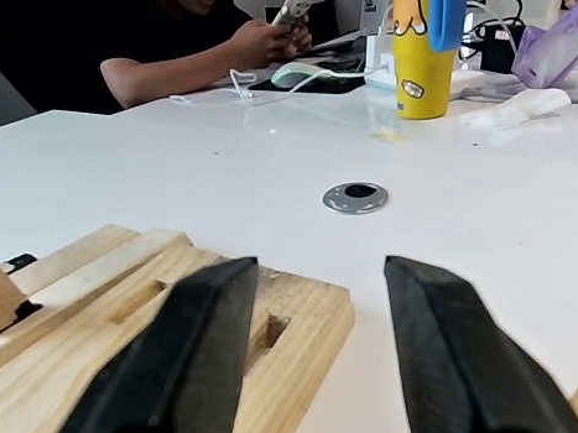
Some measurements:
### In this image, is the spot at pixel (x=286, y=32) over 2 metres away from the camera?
No.

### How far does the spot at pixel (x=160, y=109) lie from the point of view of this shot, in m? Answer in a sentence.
The distance from the camera to the spot at pixel (x=160, y=109) is 0.756 metres.

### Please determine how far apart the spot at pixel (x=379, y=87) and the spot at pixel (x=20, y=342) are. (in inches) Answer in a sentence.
From the spot at pixel (x=379, y=87) to the spot at pixel (x=20, y=342) it is 25.7 inches.

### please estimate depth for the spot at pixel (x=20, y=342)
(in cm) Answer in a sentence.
The z-distance from the camera to the spot at pixel (x=20, y=342) is 18.4 centimetres.

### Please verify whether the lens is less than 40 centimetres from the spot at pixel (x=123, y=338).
Yes.

